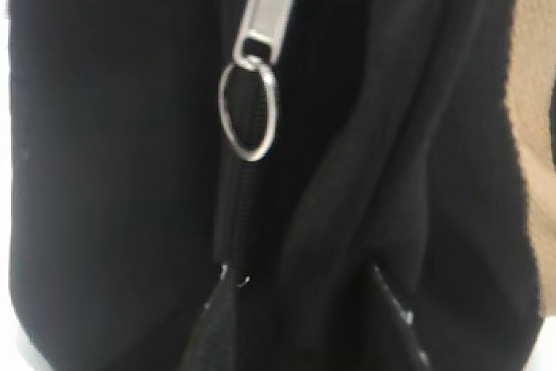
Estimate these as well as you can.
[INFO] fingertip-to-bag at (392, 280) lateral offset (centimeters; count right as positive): 2
